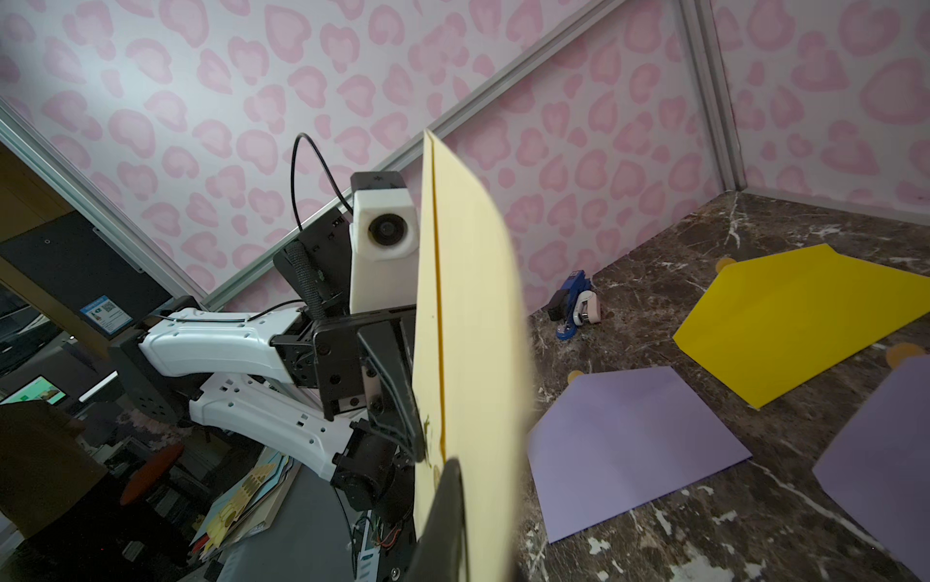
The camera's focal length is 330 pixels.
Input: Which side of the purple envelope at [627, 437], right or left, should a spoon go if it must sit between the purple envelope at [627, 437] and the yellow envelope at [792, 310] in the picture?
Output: right
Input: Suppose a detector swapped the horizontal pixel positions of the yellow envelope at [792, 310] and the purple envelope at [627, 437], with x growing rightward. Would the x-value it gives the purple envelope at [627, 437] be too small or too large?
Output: too large
